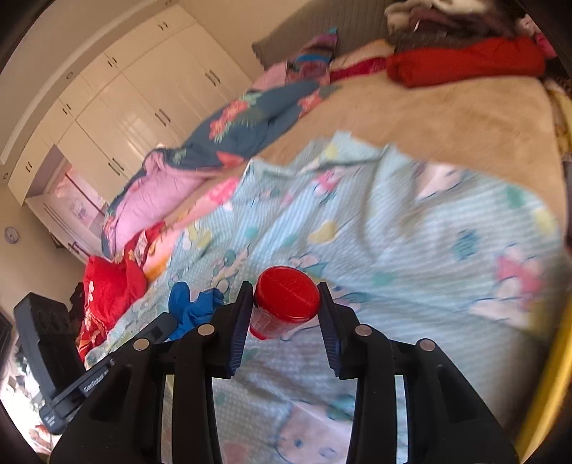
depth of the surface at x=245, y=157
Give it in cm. 74.9cm.
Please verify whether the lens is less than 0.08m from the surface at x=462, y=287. No.
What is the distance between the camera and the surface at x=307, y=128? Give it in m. 0.626m.
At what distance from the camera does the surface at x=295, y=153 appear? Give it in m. 0.530m.
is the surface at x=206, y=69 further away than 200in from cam No.
